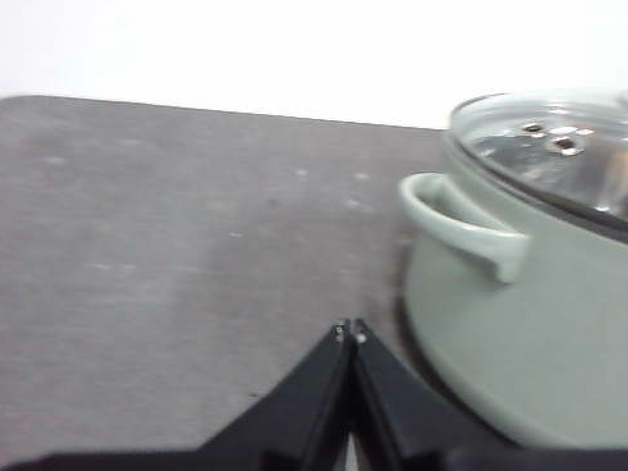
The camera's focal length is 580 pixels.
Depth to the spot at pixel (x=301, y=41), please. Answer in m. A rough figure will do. 0.74 m
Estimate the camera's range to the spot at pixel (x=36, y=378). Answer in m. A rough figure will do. 0.31 m
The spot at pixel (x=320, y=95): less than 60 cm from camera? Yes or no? no
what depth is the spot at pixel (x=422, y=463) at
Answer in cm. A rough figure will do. 6 cm
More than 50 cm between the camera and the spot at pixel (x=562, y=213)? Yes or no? no
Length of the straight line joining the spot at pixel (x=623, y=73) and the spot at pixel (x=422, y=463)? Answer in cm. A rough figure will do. 87 cm
